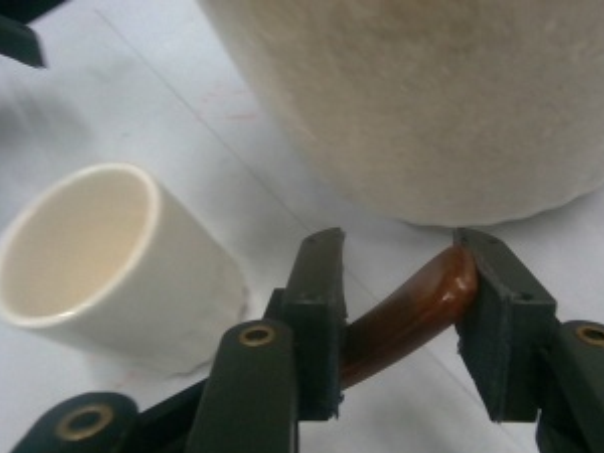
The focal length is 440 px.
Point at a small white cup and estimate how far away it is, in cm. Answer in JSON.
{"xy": [115, 278], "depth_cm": 12.8}
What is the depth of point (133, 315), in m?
0.138
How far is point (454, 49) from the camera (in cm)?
9.5
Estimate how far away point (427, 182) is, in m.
0.138
